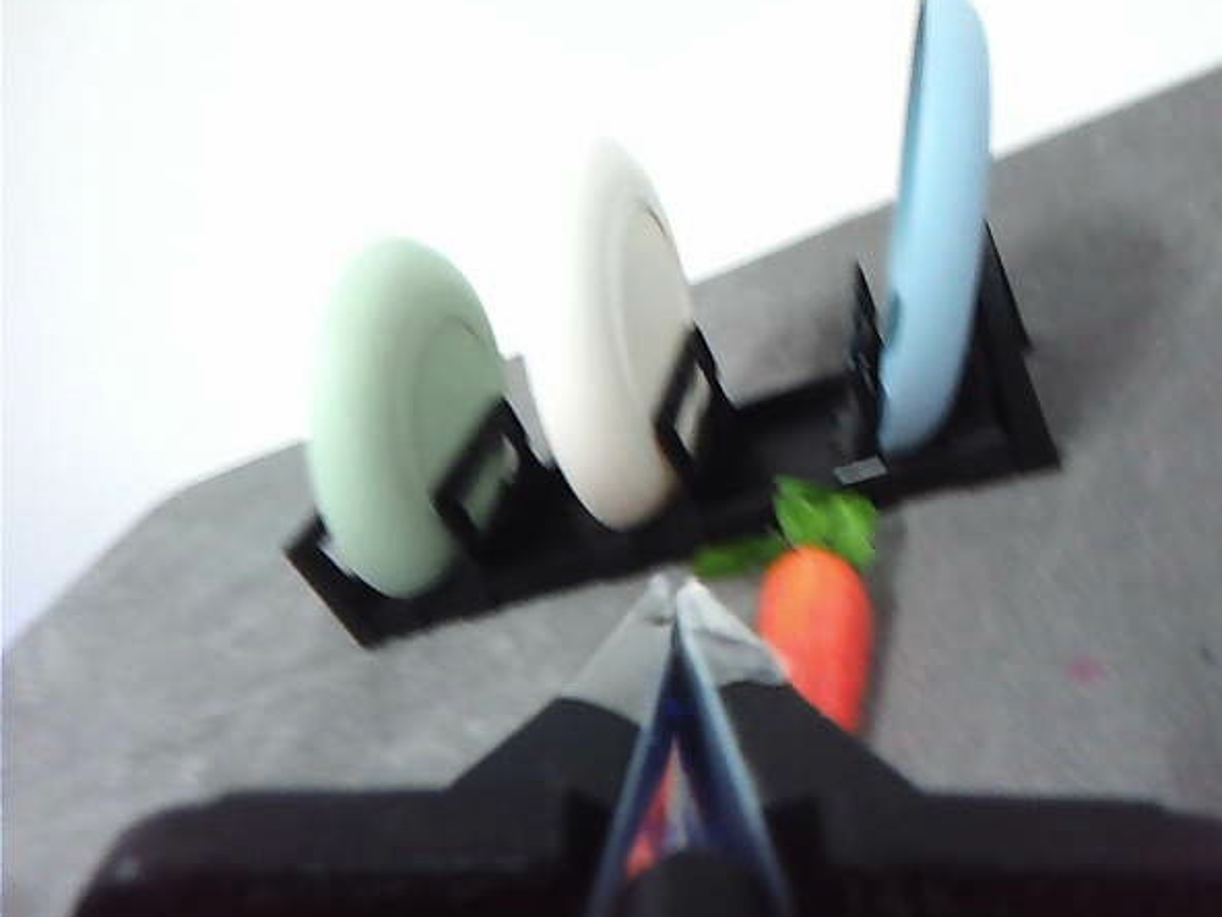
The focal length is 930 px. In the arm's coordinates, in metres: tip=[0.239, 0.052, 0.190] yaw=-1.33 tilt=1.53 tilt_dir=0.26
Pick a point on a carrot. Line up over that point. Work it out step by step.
Carrot: pixel (820, 624)
Going straight down, the gripper lands: below the picture
Gap right in the picture: about 0.000 m
Gap up in the picture: about 0.170 m
Picture right, in the arm's axes = (cos(yaw), sin(yaw)) = (cos(-1.33), sin(-1.33)) = (0.238, -0.971)
Picture up, in the arm's axes = (-sin(yaw), cos(yaw)) = (0.971, 0.238)
Move = gap right * picture right + gap up * picture up = 0.000 * (0.238, -0.971) + 0.170 * (0.971, 0.238) = (0.165, 0.040) m
New position = tip + move = (0.239, 0.052) + (0.165, 0.040) = (0.404, 0.092) m
Distance to move = sqrt(0.165^2 + 0.040^2) = 0.170 m
Lined up before the move (within 0.02 m)? 0.170 >= 0.02, so no
